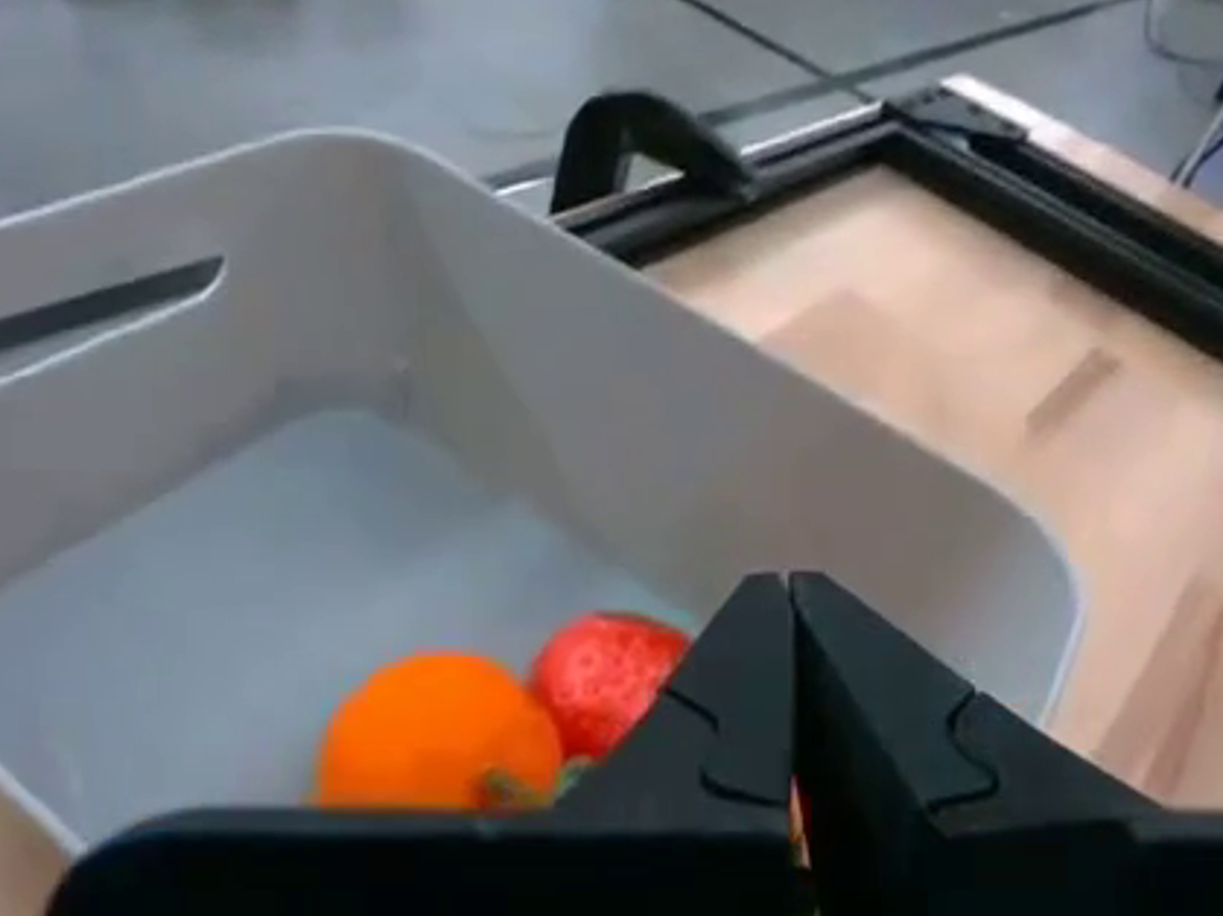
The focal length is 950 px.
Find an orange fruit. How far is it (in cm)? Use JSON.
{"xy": [445, 736], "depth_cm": 16.9}
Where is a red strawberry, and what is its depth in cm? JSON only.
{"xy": [608, 663], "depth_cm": 19.9}
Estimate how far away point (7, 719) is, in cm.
18.3
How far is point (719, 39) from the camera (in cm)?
298.9
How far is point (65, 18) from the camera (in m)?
2.129
